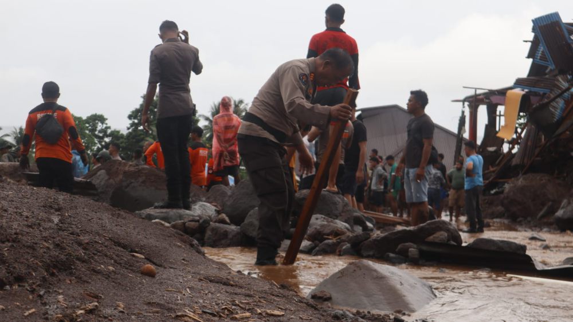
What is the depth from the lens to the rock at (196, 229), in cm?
644.5
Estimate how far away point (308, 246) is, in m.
6.11
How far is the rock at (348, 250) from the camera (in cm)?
583.6
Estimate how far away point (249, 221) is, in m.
6.35
